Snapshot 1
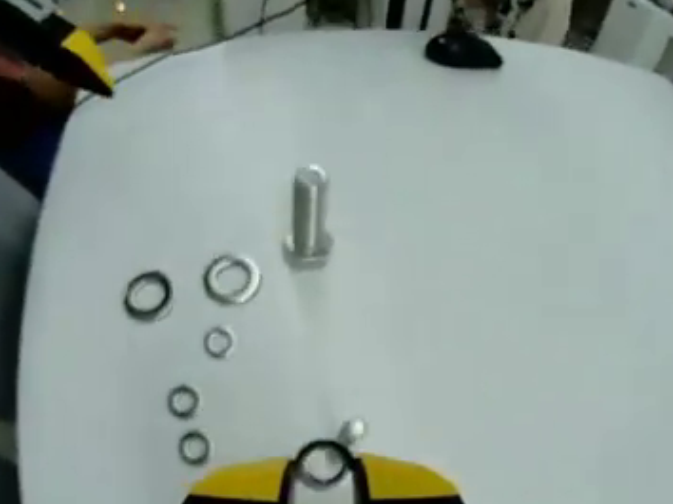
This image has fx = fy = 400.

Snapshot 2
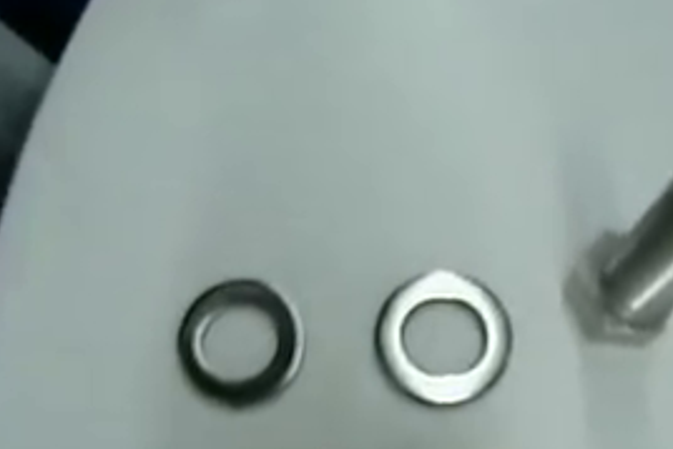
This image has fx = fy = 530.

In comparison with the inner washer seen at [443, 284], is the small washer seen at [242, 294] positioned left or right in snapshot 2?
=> Left.
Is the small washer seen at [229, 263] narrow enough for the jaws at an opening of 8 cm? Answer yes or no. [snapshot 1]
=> Yes.
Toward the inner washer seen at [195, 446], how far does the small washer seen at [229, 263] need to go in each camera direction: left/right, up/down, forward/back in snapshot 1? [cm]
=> Left by 0.9 cm, down by 10.0 cm, back by 6.2 cm.
